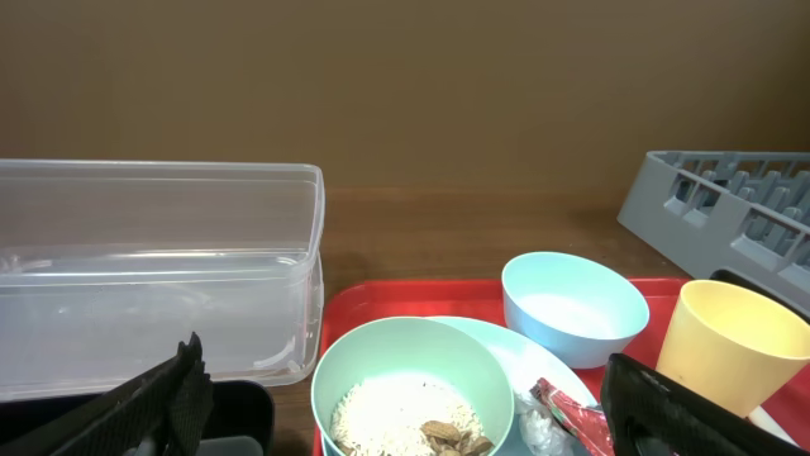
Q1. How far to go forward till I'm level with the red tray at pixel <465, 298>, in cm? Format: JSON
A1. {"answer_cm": 25.7}

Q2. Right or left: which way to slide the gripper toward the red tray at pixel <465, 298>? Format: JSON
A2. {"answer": "right"}

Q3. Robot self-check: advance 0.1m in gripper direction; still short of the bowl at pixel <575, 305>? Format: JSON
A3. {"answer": true}

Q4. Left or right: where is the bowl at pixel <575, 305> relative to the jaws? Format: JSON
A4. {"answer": "right"}

